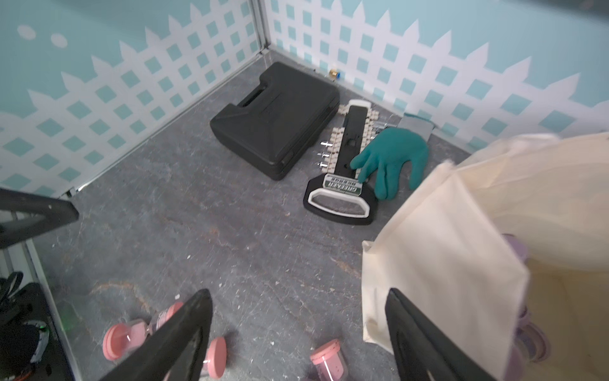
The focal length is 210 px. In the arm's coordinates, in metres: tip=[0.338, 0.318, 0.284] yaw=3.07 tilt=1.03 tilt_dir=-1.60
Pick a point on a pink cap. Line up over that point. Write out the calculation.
Pink cap: at (328, 350)
Where the gripper would land: (312, 323)
Error right in the picture ~ 0.021 m
Error up in the picture ~ -0.029 m
Picture right, in the arm's axes = (cos(yaw), sin(yaw)) = (cos(3.07), sin(3.07)) = (-0.997, 0.072)
Picture up, in the arm's axes = (-sin(yaw), cos(yaw)) = (-0.072, -0.997)
Move = error right * picture right + error up * picture up = 0.021 * (-0.997, 0.072) + (-0.029) * (-0.072, -0.997) = (-0.019, 0.030) m
New position = tip + move = (0.338, 0.318) + (-0.019, 0.030) = (0.319, 0.348) m
Distance to move = sqrt((-0.019)**2 + 0.030**2) = 0.036 m
Lined up to begin with (within 0.02 m)? 0.036 >= 0.02, so no
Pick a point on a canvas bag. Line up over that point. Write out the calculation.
Canvas bag: at (529, 188)
Where the gripper would land: (312, 323)
Error right in the picture ~ 0.194 m
Error up in the picture ~ 0.090 m
Picture right, in the arm's axes = (cos(yaw), sin(yaw)) = (cos(3.07), sin(3.07)) = (-0.997, 0.072)
Picture up, in the arm's axes = (-sin(yaw), cos(yaw)) = (-0.072, -0.997)
Move = error right * picture right + error up * picture up = 0.194 * (-0.997, 0.072) + 0.090 * (-0.072, -0.997) = (-0.200, -0.076) m
New position = tip + move = (0.338, 0.318) + (-0.200, -0.076) = (0.138, 0.242) m
Distance to move = sqrt((-0.200)**2 + (-0.076)**2) = 0.214 m
Lined up to begin with (within 0.02 m)? 0.214 >= 0.02, so no
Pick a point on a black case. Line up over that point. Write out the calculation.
Black case: at (267, 129)
Where the gripper would land: (312, 323)
Error right in the picture ~ -0.081 m
Error up in the picture ~ 0.304 m
Picture right, in the arm's axes = (cos(yaw), sin(yaw)) = (cos(3.07), sin(3.07)) = (-0.997, 0.072)
Picture up, in the arm's axes = (-sin(yaw), cos(yaw)) = (-0.072, -0.997)
Move = error right * picture right + error up * picture up = -0.081 * (-0.997, 0.072) + 0.304 * (-0.072, -0.997) = (0.059, -0.309) m
New position = tip + move = (0.338, 0.318) + (0.059, -0.309) = (0.397, 0.009) m
Distance to move = sqrt(0.059**2 + (-0.309)**2) = 0.315 m
Lined up to begin with (within 0.02 m)? 0.315 >= 0.02, so no
